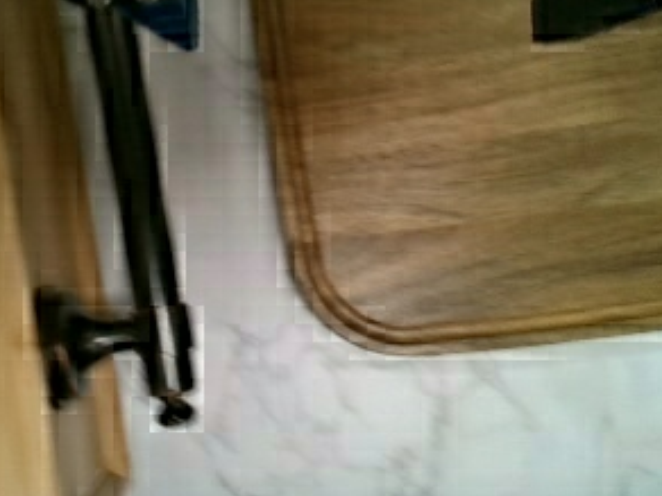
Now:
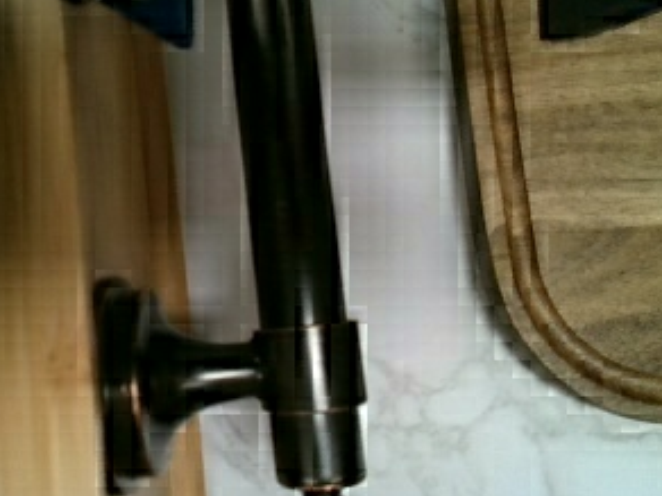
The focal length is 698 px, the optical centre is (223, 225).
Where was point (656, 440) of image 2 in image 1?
[406, 366]
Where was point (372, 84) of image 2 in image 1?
[219, 145]
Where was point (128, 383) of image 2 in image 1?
[56, 345]
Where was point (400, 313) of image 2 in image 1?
[242, 295]
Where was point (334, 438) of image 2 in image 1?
[174, 367]
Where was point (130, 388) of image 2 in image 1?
[57, 348]
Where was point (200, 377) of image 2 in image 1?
[97, 339]
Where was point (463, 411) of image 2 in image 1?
[284, 355]
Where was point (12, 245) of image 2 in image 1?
out of view
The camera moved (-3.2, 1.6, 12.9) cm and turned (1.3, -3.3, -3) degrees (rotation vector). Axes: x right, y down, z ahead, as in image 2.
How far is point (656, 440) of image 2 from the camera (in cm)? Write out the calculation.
In image 1: (406, 366)
Lens distortion: small
Without the rotation = (406, 366) rotated by (-1.3, 3.3, 3) degrees = (442, 396)
Shift in x = 442 - 656 = -214 px
Pixels from centre = 442 - 223 = 219 px
Depth = (focal length · move right - pixels from centre · move ahead) / shift = (698 · (-3.2) - 219 · 12.9) / (-214) = (-2233.6 - 2825.1) / (-214) = -5058.7 / (-214) = 23.6 cm
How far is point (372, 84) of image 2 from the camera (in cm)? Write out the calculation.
In image 1: (219, 145)
Lens distortion: small
Without the rotation = (219, 145) rotated by (-1.3, 3.3, 3) degrees = (263, 162)
Shift in x = 263 - 372 = -109 px
Pixels from centre = 263 - 223 = 40 px
Depth = (focal length · move right - pixels from centre · move ahead) / shift = (698 · (-3.2) - 40 · 12.9) / (-109) = (-2233.6 - 516) / (-109) = -2749.6 / (-109) = 25.2 cm
